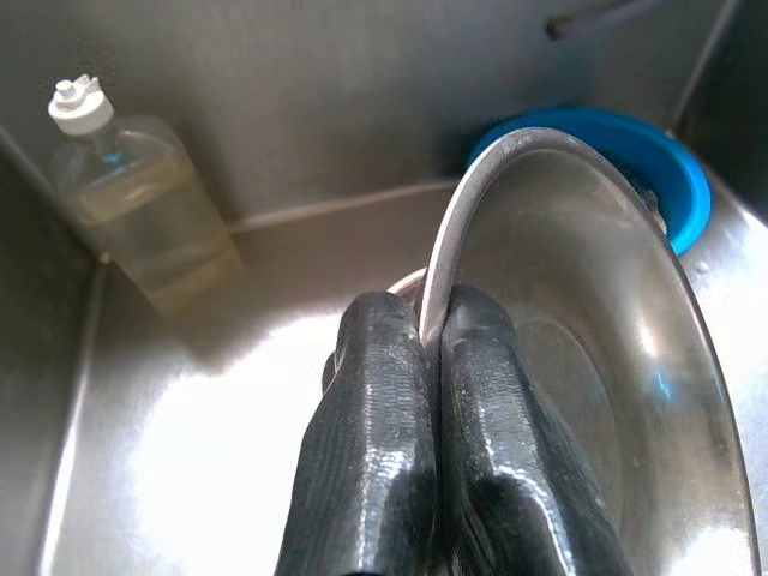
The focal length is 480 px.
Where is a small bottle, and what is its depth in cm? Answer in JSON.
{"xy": [137, 204], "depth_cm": 28.1}
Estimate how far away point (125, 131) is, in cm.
26.6
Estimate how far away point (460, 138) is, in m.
0.382
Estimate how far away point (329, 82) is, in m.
0.321
